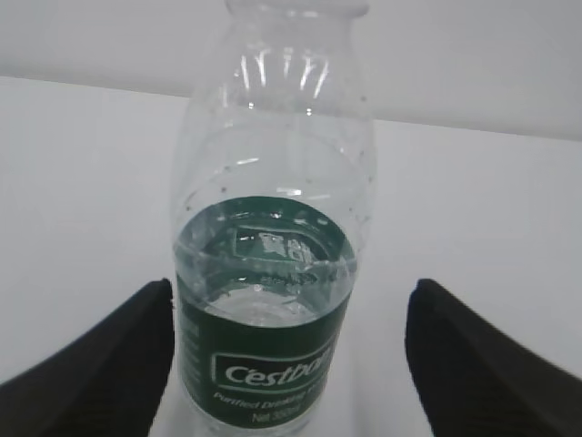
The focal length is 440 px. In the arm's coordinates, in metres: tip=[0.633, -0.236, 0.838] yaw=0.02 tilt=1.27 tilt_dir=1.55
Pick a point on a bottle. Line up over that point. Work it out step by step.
Bottle: pixel (274, 175)
Going straight down, the gripper lands at: (285, 314)
Gap right in the image ≈ 0.005 m, after correcting for the viewing angle (in raw pixels, the point is left of the landing spot)
Gap up in the image ≈ 0.180 m
Image right, in the arm's axes = (cos(yaw), sin(yaw)) = (cos(0.02), sin(0.02)) = (1.000, 0.020)
Image up, in the arm's axes = (-sin(yaw), cos(yaw)) = (-0.020, 1.000)
Move = gap right * image right + gap up * image up = 0.005 * (1.000, 0.020) + 0.180 * (-0.020, 1.000) = (0.001, 0.180) m
New position = tip + move = (0.633, -0.236) + (0.001, 0.180) = (0.634, -0.056) m
Length of the move = sqrt(0.001^2 + 0.180^2) = 0.180 m
Lined up before the move (within 0.02 m)? 0.180 >= 0.02, so no
